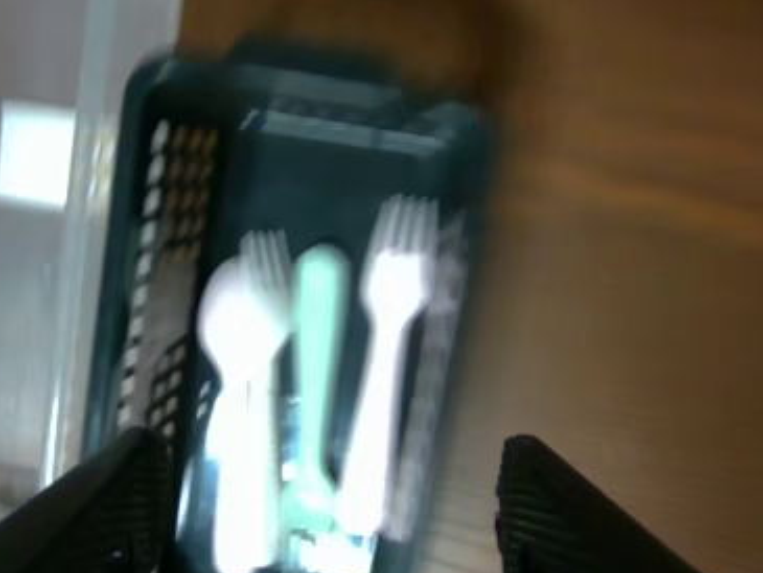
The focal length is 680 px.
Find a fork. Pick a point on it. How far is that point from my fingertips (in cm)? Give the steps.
Where the fingertips would meet: at (326, 484), depth ≈ 9.5 cm
Fork: at (398, 268), depth ≈ 29.7 cm
Ahead = object depth - fingertip depth = 29.7 - 9.5 = 20.2 cm
Right of the fingertips ≈ 3.1 cm
Down from the fingertips ≈ -2.0 cm
Distance = sqrt(ahead^2 + right^2 + down^2) = sqrt(20.2^2 + 3.1^2 + (-2.0)^2) = 20.5 cm
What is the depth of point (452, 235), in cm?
27.1
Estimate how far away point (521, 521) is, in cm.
8.5
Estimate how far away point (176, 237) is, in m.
0.280
